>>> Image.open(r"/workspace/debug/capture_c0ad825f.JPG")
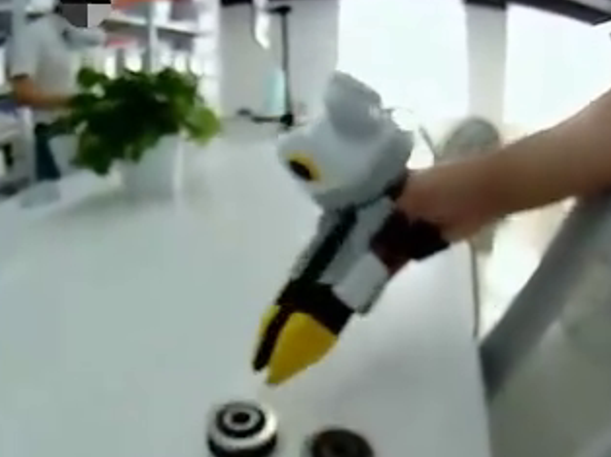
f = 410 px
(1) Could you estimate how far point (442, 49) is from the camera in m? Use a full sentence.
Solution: The depth of point (442, 49) is 4.6 m.
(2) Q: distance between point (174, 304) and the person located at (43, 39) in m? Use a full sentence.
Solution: Taking depth into account, point (174, 304) and the person located at (43, 39) are 1.5 m apart.
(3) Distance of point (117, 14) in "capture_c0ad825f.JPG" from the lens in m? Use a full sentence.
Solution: The camera's distance to point (117, 14) in "capture_c0ad825f.JPG" comes out to 2.7 m.
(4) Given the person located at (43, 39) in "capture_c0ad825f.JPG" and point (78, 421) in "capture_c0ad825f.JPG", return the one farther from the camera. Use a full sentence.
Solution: Seen from the camera, of the person located at (43, 39) in "capture_c0ad825f.JPG" and point (78, 421) in "capture_c0ad825f.JPG" the further one is the person located at (43, 39) in "capture_c0ad825f.JPG".
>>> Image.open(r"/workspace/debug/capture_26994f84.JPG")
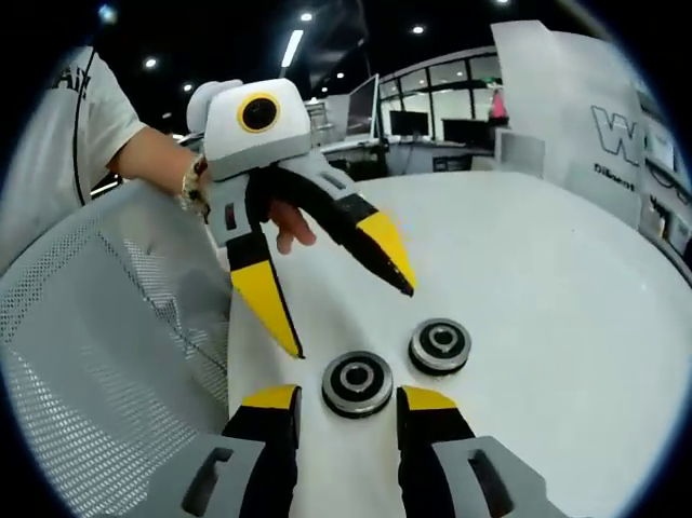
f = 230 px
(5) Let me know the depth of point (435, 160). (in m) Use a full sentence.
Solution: Point (435, 160) appears at a camera distance of 1.8 m.
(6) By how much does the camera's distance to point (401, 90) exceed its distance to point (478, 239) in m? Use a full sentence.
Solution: The extra depth of point (401, 90) over point (478, 239) is 3.0 m.
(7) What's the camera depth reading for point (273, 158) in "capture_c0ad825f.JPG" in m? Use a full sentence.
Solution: As far as I can tell, point (273, 158) in "capture_c0ad825f.JPG" is 1.3 m from the camera.
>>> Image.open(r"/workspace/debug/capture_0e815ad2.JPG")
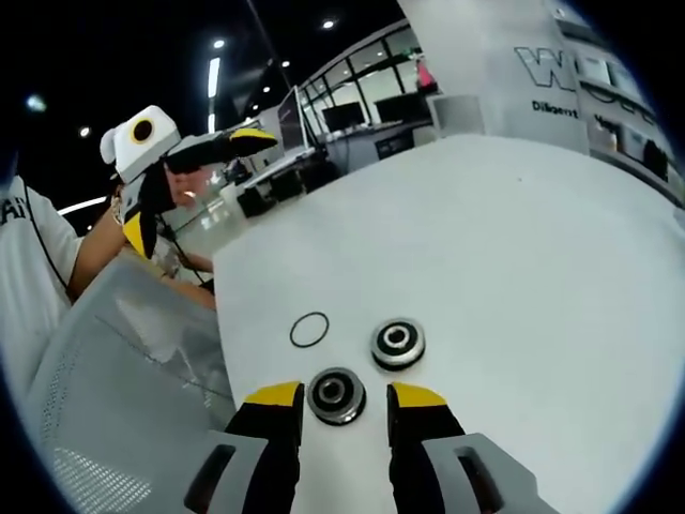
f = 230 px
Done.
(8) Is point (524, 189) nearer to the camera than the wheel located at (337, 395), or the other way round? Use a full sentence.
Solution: Between the wheel located at (337, 395) and point (524, 189), the one more in the foreground is the wheel located at (337, 395).
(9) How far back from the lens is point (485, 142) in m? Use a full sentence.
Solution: The photo places point (485, 142) at a depth of 0.6 m.
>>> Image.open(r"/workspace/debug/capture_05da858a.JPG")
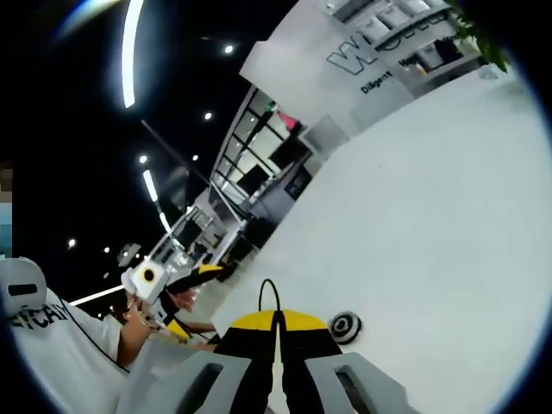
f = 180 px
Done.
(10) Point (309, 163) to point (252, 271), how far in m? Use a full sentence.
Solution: The estimated distance from point (252, 271) to point (309, 163) is 1.9 m.
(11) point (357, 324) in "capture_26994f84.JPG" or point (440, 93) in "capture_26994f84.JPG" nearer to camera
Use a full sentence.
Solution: Of the two, point (357, 324) in "capture_26994f84.JPG" and point (440, 93) in "capture_26994f84.JPG", the one nearest the camera is point (357, 324) in "capture_26994f84.JPG".
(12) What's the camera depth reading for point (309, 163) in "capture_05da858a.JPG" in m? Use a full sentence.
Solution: The distance between the lens and point (309, 163) in "capture_05da858a.JPG" is 2.2 m.
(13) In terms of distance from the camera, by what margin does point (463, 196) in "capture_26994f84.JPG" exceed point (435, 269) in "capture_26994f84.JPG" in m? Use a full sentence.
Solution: Point (463, 196) in "capture_26994f84.JPG" sits deeper in the scene than point (435, 269) in "capture_26994f84.JPG", by 0.2 m.
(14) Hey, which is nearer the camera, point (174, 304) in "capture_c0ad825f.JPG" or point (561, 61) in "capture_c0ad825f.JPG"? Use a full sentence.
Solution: For point (174, 304) in "capture_c0ad825f.JPG" versus point (561, 61) in "capture_c0ad825f.JPG", closer to the camera is point (174, 304) in "capture_c0ad825f.JPG".
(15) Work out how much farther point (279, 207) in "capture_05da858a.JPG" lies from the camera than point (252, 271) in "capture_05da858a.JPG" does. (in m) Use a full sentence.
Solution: Compared with point (252, 271) in "capture_05da858a.JPG", point (279, 207) in "capture_05da858a.JPG" is farther from the lens by 1.8 m.
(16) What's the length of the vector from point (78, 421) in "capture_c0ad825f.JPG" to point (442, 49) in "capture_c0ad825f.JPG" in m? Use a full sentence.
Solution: The direct distance between point (78, 421) in "capture_c0ad825f.JPG" and point (442, 49) in "capture_c0ad825f.JPG" works out to 5.3 m.
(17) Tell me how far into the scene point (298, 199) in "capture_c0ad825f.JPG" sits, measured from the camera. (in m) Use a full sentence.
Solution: The estimated depth of point (298, 199) in "capture_c0ad825f.JPG" from the camera is 0.8 m.
